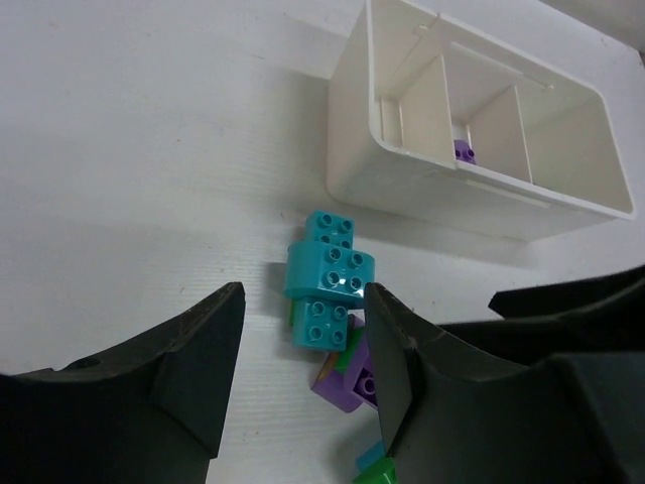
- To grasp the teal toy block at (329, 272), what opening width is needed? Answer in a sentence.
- For the teal toy block at (329, 272), the width is 35 mm.
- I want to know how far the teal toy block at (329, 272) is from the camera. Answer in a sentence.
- Looking through the camera, the teal toy block at (329, 272) is about 244 mm away.
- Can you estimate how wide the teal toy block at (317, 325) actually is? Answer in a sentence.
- From the image, the width of the teal toy block at (317, 325) is estimated at 35 mm.
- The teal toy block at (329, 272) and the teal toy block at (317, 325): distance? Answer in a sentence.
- Measured point to point, the teal toy block at (329, 272) and the teal toy block at (317, 325) are 37 mm apart.
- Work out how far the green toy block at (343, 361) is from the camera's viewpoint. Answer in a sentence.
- The estimated depth of the green toy block at (343, 361) from the camera is 254 mm.
